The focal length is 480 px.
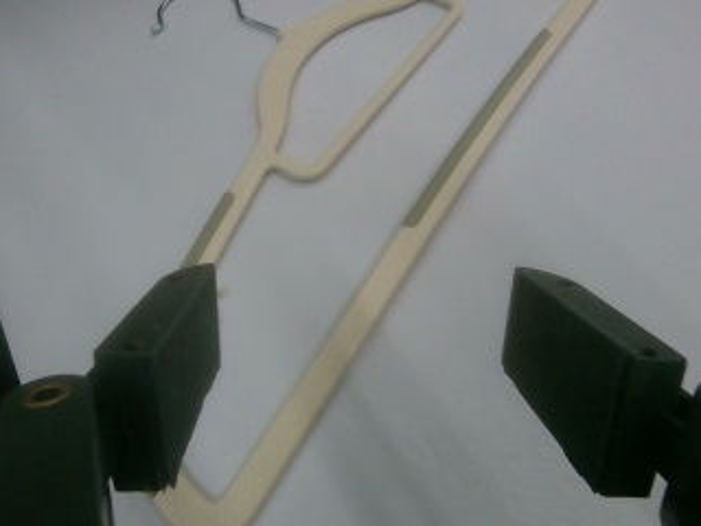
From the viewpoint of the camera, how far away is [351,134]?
0.227 meters

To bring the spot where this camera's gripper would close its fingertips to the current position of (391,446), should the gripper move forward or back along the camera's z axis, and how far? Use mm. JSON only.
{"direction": "forward", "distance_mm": 50}

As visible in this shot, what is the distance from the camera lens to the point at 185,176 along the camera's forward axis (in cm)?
21.3

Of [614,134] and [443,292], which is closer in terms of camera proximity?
[443,292]

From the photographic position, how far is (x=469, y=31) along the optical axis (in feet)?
0.873

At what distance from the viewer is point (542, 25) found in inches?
10.63

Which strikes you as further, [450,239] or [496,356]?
[450,239]

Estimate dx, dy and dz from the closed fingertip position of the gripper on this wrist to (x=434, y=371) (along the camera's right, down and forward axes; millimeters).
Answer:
(29, 33, 63)

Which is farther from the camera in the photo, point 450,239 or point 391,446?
point 450,239

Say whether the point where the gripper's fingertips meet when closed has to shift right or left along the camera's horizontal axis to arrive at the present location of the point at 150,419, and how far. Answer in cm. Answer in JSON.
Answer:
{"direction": "left", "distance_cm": 3.0}

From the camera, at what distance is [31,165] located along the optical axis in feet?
0.699

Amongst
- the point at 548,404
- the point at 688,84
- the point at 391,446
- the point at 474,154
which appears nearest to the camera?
the point at 548,404

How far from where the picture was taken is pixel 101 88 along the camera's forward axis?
0.238 m

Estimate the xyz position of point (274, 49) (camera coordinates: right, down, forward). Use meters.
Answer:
(-0.041, -0.116, 0.255)

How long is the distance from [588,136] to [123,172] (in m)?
0.218

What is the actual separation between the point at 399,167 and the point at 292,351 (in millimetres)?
98

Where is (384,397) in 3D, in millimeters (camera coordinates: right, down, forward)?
(12, 48, 170)

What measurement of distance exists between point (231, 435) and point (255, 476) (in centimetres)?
1.6

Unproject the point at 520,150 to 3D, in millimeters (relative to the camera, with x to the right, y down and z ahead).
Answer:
(78, -52, 227)

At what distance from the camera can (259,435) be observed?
0.532 feet

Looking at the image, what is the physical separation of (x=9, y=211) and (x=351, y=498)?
187 mm

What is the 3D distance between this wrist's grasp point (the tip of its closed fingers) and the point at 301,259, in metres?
0.086

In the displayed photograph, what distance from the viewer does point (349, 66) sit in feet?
0.821

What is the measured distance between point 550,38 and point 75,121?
0.828ft

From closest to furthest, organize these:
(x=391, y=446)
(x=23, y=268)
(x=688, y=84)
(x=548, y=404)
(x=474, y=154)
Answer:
(x=548, y=404) < (x=391, y=446) < (x=23, y=268) < (x=474, y=154) < (x=688, y=84)

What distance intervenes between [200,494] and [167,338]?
0.346ft

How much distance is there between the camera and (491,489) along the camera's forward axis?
0.158 meters
